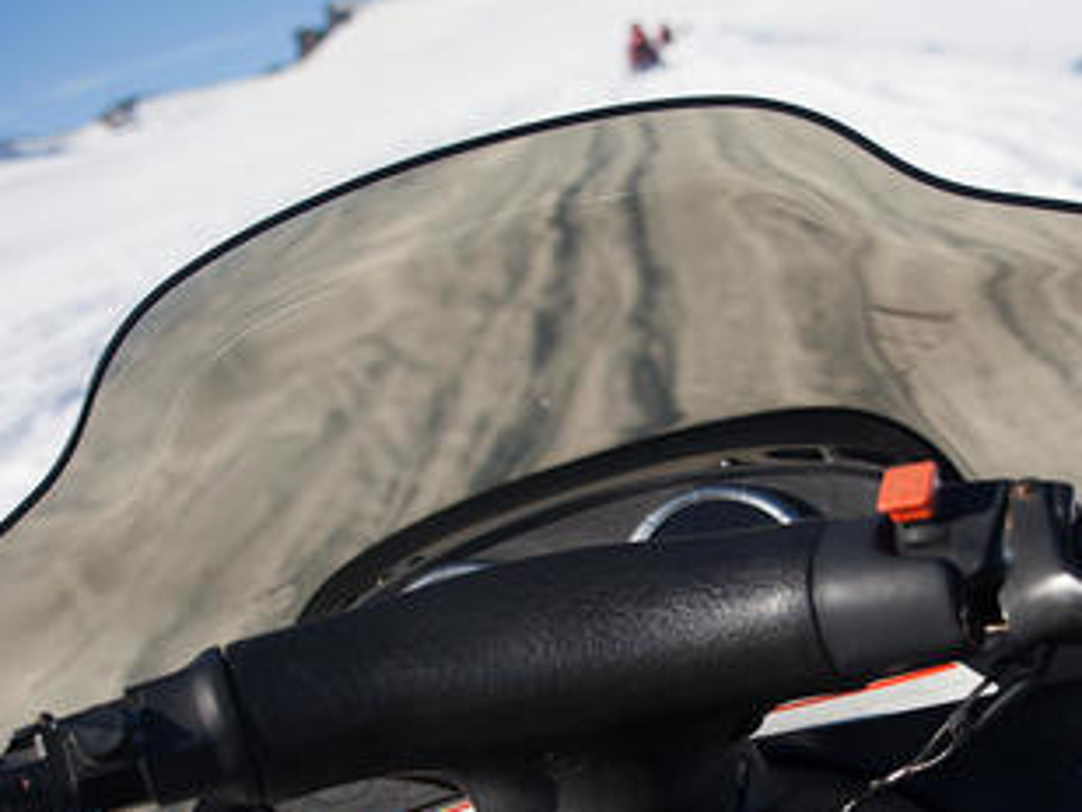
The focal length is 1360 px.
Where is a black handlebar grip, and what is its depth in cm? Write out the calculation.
Location: (583, 649)
Opposite edges: (246, 712), (954, 579)
Size in pixels = √((954 - 246)² + (712 - 579)²) = 720 px
Actual size ≈ 29.5 cm
Distance from the camera = focal length · actual size / size in pixels = 1360 · 29.5 / 720 = 55.7 cm
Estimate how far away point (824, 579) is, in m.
0.544
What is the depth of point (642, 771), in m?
0.590
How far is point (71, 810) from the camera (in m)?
0.552
